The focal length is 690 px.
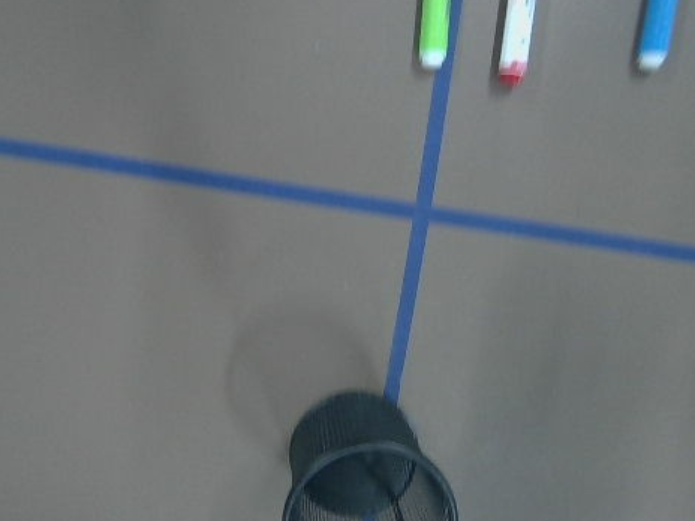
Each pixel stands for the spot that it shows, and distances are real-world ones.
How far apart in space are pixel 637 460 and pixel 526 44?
10.27 inches

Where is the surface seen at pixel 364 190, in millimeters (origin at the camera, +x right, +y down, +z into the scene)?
(10, -40, 398)

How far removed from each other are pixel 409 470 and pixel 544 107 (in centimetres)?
22.8

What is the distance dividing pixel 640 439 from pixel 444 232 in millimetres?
180

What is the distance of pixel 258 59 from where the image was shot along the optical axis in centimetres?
38.4

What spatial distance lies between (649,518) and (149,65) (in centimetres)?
40.9

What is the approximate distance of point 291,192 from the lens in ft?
1.30

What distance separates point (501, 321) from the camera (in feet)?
1.36

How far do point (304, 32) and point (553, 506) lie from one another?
1.059 feet

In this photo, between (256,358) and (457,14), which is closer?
(457,14)

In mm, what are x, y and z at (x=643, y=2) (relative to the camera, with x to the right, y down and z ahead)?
(162, -142, 389)

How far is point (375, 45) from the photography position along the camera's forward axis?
386 millimetres

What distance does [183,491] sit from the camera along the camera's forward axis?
422 mm

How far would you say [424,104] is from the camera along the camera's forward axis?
39.2cm

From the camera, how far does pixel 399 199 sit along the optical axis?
0.40 meters

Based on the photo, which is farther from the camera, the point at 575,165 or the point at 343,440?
the point at 575,165

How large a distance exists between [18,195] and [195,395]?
0.15 m

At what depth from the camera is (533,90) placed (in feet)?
1.29

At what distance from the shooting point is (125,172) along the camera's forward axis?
39.0 centimetres

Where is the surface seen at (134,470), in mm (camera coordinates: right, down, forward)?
(-130, 129, 418)
